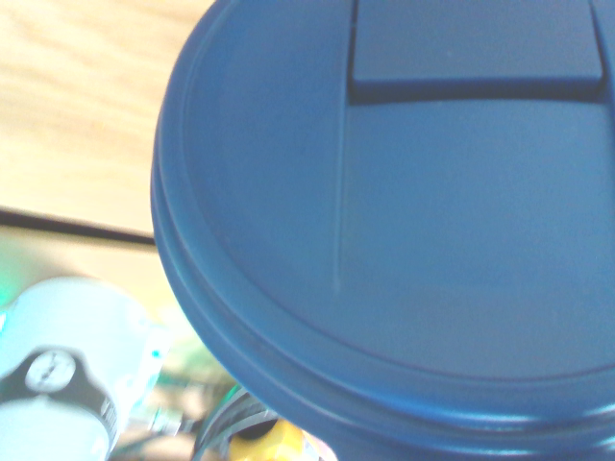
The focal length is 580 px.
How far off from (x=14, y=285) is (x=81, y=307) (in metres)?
0.088

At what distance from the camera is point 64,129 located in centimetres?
36.9

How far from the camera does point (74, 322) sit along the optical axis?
1.968 feet

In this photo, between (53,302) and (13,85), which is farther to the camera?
(53,302)

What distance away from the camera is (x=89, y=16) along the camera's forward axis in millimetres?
331

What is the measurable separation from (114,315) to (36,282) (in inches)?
3.93

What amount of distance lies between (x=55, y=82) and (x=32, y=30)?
1.24 inches

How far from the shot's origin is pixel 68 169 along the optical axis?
1.265 feet

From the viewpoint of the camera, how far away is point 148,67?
1.150 ft

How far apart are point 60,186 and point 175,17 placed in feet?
0.464

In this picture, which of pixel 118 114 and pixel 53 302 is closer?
pixel 118 114

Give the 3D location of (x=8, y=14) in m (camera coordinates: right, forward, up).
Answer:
(-0.167, 0.326, 0.117)

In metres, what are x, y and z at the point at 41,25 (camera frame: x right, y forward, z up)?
(-0.150, 0.331, 0.113)

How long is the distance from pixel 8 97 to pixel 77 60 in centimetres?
5.0

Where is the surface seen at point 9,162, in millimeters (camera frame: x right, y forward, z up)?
(-193, 379, 40)

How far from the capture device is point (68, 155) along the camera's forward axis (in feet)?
1.245

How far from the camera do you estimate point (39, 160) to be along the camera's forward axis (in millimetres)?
380

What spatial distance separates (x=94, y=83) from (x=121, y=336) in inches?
13.64

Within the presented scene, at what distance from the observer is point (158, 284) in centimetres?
66.9

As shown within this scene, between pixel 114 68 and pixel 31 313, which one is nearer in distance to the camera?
pixel 114 68

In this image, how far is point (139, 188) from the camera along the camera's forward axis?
39.9 centimetres
